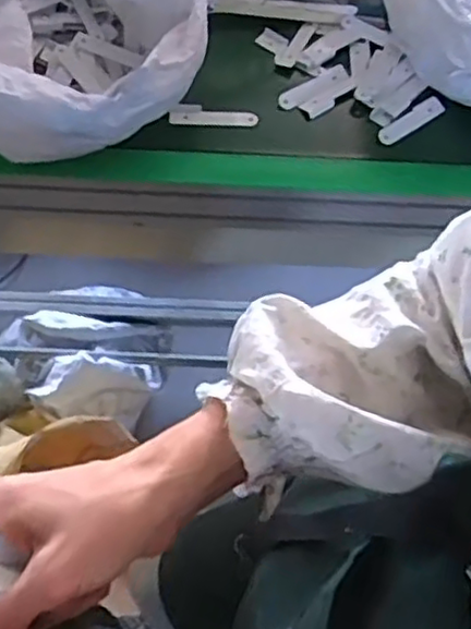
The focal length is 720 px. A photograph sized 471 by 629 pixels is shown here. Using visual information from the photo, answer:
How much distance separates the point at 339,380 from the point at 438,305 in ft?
0.235

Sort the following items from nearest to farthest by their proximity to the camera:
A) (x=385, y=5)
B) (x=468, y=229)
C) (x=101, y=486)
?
(x=101, y=486), (x=468, y=229), (x=385, y=5)

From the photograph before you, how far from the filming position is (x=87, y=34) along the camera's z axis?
756 millimetres

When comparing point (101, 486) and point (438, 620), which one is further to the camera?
point (438, 620)

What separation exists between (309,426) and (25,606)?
150 mm

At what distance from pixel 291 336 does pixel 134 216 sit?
1.437 feet

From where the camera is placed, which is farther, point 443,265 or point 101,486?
point 443,265

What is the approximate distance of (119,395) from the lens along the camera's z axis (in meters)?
1.396

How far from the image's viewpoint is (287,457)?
1.285 feet

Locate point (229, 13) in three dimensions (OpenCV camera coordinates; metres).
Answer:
(-0.007, -0.379, 0.848)

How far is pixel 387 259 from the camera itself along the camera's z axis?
896mm

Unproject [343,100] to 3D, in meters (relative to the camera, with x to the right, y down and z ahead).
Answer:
(0.126, -0.251, 0.809)

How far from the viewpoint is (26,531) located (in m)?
0.350

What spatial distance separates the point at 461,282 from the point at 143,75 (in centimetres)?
41.7

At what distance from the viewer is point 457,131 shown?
0.804 metres

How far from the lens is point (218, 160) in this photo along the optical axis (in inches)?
29.52

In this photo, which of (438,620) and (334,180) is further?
(334,180)

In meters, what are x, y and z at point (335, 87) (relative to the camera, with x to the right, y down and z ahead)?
(0.118, -0.269, 0.815)

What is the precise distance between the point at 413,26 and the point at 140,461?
61.8cm

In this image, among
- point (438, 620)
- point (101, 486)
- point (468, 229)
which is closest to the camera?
point (101, 486)

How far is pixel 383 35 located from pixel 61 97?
42.8cm

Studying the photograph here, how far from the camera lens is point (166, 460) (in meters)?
0.359

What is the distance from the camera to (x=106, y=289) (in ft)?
5.115
